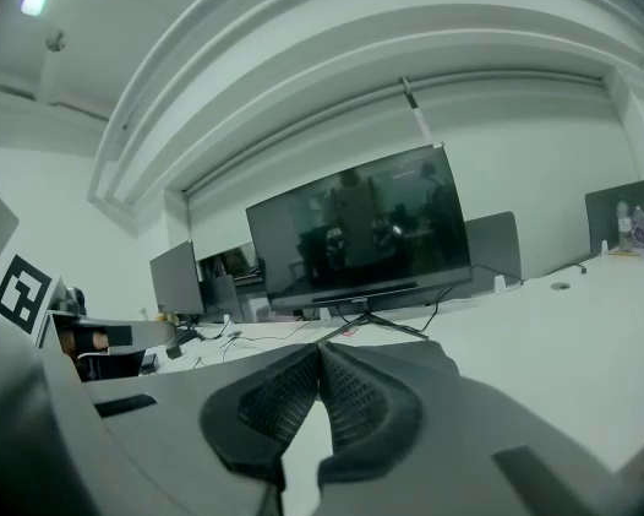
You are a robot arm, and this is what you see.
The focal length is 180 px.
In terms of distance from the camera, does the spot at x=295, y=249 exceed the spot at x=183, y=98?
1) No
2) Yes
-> 1)
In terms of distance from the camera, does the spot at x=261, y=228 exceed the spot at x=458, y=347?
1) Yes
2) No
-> 1)
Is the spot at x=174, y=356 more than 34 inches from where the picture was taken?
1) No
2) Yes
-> 1)
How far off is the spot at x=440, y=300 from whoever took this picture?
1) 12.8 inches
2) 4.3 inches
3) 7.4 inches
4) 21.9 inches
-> 4)
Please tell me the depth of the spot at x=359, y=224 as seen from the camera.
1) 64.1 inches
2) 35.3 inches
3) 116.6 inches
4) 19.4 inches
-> 4)
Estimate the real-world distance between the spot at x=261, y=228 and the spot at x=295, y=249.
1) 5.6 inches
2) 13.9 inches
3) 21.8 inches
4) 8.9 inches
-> 1)
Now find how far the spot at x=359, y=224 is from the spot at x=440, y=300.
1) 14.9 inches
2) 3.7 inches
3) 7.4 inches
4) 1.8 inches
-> 1)
